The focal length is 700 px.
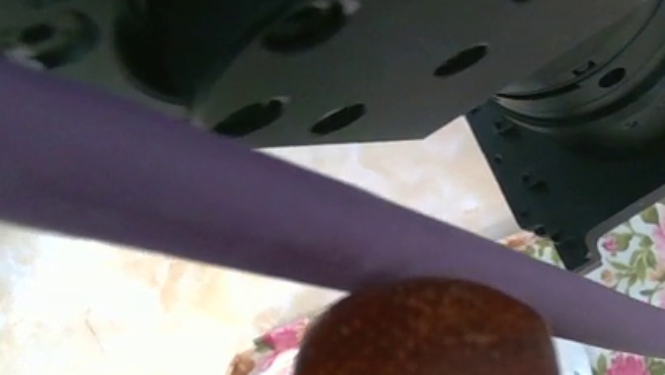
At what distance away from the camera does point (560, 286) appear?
81 millimetres

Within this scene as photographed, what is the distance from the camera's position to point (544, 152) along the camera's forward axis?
0.662 ft

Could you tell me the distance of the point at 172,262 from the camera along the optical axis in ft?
1.034

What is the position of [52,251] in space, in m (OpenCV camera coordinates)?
(-0.117, 0.028, 0.324)

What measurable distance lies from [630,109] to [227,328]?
0.671 ft

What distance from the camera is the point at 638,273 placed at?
27.6cm

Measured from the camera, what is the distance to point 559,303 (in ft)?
0.263

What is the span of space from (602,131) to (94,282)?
23.4 centimetres

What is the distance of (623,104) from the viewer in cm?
15.3

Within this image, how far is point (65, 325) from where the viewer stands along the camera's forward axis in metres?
0.319

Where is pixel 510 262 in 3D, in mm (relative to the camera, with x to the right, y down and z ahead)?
(20, 8, 75)

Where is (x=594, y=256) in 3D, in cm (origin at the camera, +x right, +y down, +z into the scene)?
(7.6, 2.0, 19.4)

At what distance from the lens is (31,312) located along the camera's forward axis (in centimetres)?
32.2

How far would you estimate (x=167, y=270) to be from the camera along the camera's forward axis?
1.033ft
